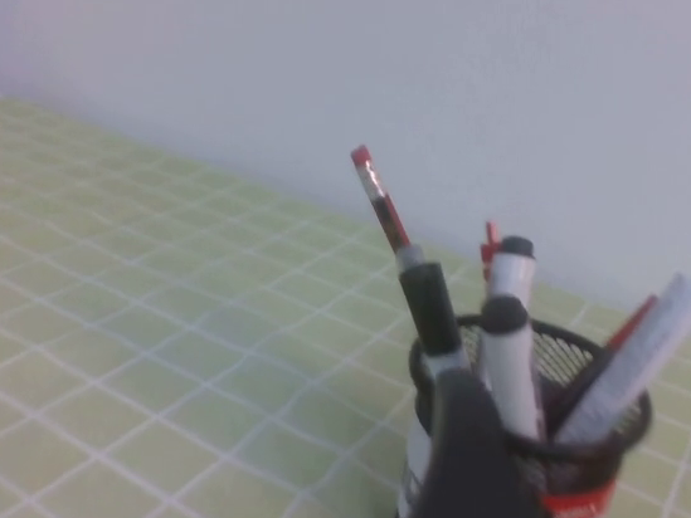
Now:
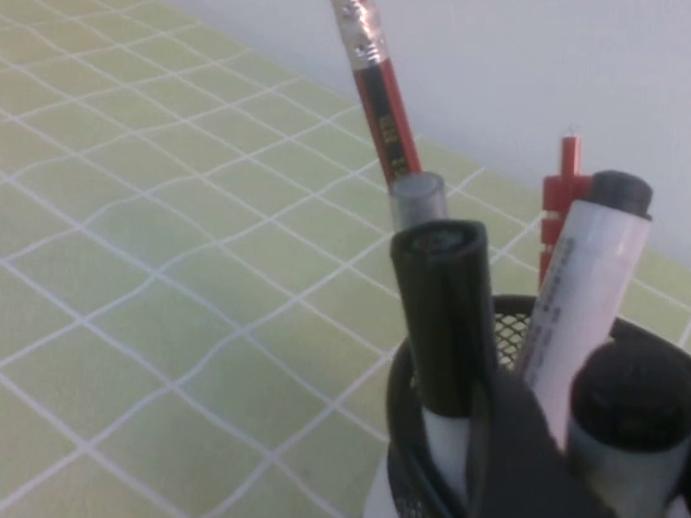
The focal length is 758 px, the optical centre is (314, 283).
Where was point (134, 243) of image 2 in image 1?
[229, 334]
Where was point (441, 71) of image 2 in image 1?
[430, 194]
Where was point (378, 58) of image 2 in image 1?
[382, 194]
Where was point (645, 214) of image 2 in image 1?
[531, 256]
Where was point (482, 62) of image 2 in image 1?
[460, 185]
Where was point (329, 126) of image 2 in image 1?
[352, 243]
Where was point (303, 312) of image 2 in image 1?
[352, 368]
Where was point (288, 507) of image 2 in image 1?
[360, 480]
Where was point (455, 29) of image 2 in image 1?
[436, 165]
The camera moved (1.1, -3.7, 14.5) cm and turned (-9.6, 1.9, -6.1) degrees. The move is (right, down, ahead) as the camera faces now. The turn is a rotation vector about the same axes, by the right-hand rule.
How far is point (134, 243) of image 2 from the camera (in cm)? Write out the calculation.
Match in image 1: (229, 334)
Lens distortion: small
With the camera's turn undone = (229, 334) rotated by (9.6, -1.9, 6.1) degrees = (205, 196)
Disparity in x = 205 - 134 = 71 px
Pixels from centre = 205 - 314 = -109 px
Depth = (focal length * move right - pixels from centre * move ahead) / disparity = (758 * 1.1 - (-109) * 14.5) / 71 = (833.8 - (-1580.5)) / 71 = 2414.3 / 71 = 34.0 cm
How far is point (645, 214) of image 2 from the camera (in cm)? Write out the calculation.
Match in image 1: (531, 256)
Lens distortion: small
With the camera's turn undone = (531, 256) rotated by (9.6, -1.9, 6.1) degrees = (516, 150)
Disparity in x = 516 - 645 = -129 px
Pixels from centre = 516 - 314 = 202 px
Depth = (focal length * move right - pixels from centre * move ahead) / disparity = (758 * 1.1 - 202 * 14.5) / (-129) = (833.8 - 2929) / (-129) = -2095.2 / (-129) = 16.2 cm
